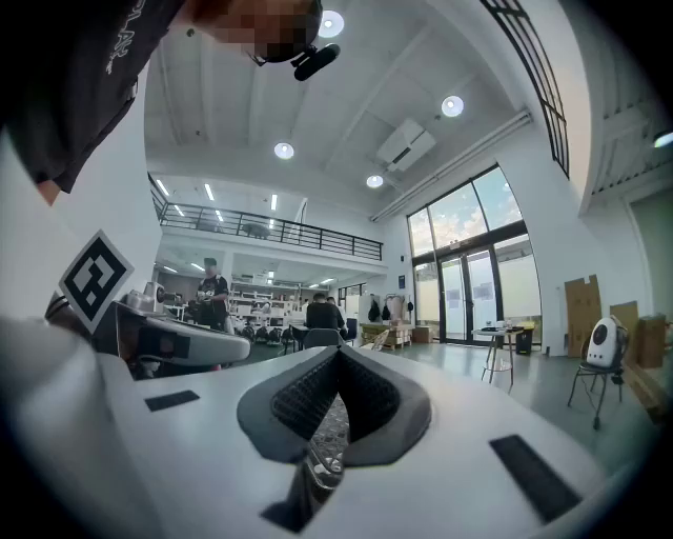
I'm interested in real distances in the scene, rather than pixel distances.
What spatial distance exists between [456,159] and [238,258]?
6.503 m

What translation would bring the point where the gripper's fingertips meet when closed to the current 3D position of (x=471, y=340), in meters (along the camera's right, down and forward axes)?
(3.210, 1.683, 2.821)

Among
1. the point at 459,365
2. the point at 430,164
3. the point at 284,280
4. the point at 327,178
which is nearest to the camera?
the point at 459,365

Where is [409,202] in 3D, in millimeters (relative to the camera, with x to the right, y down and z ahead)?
(2445, -2220, 4901)

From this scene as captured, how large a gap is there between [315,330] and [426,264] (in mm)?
4231

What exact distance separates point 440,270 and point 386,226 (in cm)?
274.5

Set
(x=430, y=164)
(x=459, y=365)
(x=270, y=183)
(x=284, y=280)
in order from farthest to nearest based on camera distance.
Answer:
(x=284, y=280)
(x=270, y=183)
(x=430, y=164)
(x=459, y=365)

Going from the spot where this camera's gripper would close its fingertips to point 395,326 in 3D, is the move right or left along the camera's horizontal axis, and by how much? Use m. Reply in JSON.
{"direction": "right", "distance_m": 1.403}

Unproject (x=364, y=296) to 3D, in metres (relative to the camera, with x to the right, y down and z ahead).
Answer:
(1.006, 1.068, 5.858)

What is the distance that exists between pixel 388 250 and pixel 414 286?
1696 millimetres

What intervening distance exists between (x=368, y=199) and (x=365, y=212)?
60.9cm

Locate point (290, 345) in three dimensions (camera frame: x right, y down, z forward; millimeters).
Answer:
(-1081, 1799, 3372)

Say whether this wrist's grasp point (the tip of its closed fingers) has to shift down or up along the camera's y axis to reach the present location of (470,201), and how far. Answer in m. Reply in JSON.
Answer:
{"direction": "up", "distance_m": 1.843}

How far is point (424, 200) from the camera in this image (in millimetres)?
4666

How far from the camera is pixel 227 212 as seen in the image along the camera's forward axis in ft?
12.842

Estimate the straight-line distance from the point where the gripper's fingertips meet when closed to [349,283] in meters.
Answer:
7.229

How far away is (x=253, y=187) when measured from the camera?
515.3 cm

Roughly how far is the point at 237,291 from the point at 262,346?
1.574 meters

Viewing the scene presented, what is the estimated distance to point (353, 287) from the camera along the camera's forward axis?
7.435 metres

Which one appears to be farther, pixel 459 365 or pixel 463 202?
pixel 463 202

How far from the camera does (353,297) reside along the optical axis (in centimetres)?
720.8

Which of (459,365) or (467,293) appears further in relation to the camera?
(467,293)

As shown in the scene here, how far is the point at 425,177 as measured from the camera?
3953 mm

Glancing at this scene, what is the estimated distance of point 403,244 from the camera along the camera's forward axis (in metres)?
5.117

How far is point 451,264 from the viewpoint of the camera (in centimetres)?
379.0

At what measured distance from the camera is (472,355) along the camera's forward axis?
2339 mm

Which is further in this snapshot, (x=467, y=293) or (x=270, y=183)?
(x=270, y=183)
